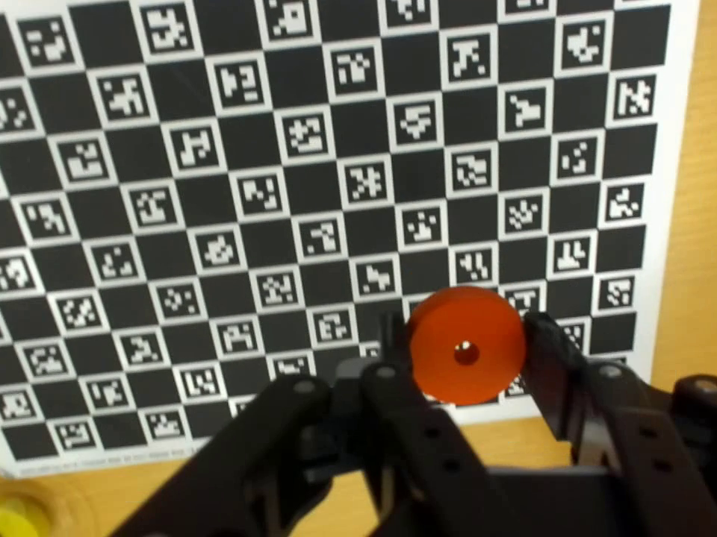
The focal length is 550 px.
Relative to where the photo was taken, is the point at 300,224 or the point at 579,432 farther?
the point at 300,224

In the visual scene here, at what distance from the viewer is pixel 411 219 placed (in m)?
0.213

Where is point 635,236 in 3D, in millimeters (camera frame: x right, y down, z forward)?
(112, -13, 220)

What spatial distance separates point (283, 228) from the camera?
0.212m

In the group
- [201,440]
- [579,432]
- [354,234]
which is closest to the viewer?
[579,432]

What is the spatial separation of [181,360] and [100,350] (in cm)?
3.3

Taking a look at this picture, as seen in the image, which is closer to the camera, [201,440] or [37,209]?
[37,209]

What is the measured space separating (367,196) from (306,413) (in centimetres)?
11.4

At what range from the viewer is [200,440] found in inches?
9.85

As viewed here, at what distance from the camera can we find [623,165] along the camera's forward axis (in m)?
0.208

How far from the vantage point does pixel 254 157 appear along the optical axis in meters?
0.201

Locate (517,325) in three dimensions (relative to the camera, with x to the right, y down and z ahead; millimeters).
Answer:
(47, 17, 160)

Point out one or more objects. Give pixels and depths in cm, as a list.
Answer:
- orange disc (467, 331): 15.9 cm

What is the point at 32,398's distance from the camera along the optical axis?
237 millimetres

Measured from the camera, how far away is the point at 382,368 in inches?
4.98

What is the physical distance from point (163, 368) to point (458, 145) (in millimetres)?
152

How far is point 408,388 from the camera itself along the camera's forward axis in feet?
0.389
